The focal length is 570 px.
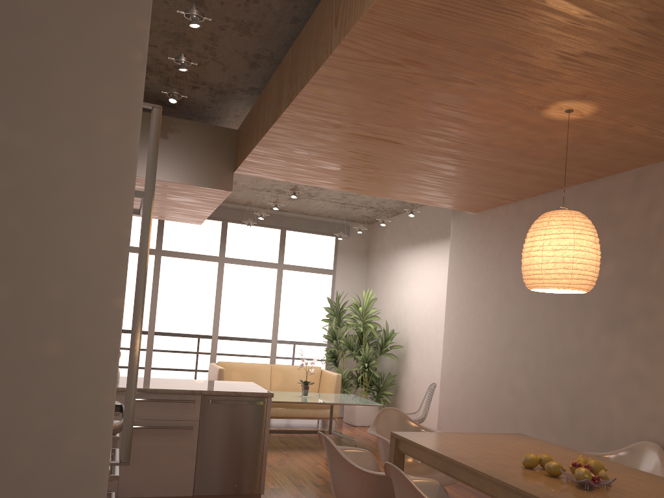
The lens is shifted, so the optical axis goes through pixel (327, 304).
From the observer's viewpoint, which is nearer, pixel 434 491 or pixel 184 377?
pixel 434 491

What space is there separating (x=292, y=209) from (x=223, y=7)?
20.0 ft

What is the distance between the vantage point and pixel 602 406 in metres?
4.29

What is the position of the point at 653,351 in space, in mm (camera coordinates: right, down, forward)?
(2233, 323, 3920)

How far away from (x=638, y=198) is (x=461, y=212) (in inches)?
92.2

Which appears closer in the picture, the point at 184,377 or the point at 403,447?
the point at 403,447

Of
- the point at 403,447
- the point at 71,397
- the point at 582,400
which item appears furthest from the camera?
the point at 582,400

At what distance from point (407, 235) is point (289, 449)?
13.3 ft

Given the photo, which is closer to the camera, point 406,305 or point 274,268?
point 406,305

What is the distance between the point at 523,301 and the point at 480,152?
169 centimetres

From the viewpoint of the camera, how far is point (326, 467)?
5978 millimetres

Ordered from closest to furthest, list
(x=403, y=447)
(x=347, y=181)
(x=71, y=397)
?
(x=71, y=397) → (x=403, y=447) → (x=347, y=181)

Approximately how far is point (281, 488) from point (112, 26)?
465 cm

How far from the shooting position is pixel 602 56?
262 centimetres

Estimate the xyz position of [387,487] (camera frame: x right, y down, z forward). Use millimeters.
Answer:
(322, 992, 3095)

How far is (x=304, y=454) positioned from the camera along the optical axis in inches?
256

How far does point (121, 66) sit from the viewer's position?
918 mm

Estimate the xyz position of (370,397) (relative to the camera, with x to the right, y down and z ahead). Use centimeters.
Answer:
(66, 144, 881)

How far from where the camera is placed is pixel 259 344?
9.77 meters

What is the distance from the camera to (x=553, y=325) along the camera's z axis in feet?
15.9

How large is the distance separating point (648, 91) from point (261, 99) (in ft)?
8.50

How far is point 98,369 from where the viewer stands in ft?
2.96

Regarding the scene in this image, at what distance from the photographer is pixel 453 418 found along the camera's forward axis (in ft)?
20.1
